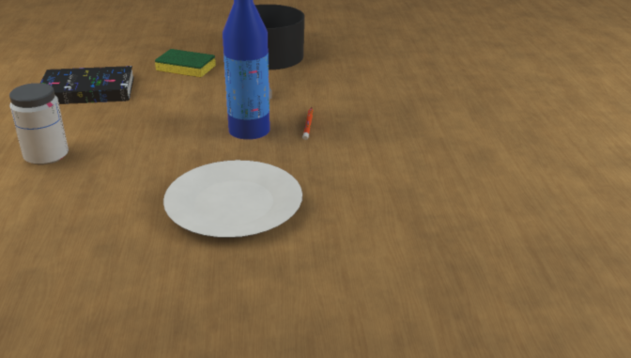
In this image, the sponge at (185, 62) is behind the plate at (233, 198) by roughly 0.401 m.
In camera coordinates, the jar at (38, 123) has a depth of 1.061 m.
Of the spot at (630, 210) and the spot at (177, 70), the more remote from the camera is the spot at (177, 70).
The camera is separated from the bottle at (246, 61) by 1.110 m.
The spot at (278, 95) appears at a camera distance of 1.348 m.
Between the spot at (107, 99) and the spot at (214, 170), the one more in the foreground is the spot at (214, 170).
